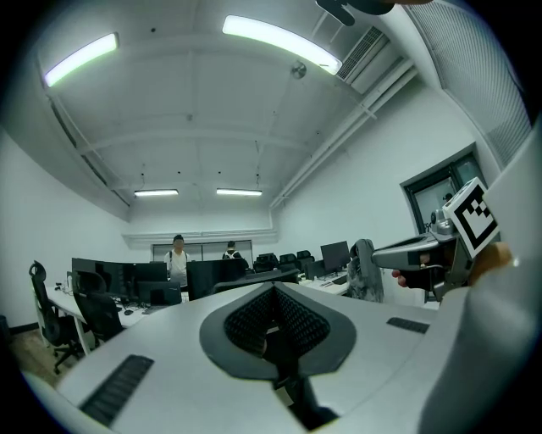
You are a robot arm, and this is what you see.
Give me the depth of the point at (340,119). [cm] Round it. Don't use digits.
one hundred ninety-one centimetres
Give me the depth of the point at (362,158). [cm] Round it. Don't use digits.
one hundred eighty-six centimetres
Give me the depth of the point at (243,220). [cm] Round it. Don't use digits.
four hundred fifty-four centimetres
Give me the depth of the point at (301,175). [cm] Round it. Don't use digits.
two hundred eighty-five centimetres
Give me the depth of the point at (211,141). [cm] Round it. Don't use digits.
two hundred thirty-three centimetres
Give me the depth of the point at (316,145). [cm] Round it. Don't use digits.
two hundred seventy-one centimetres
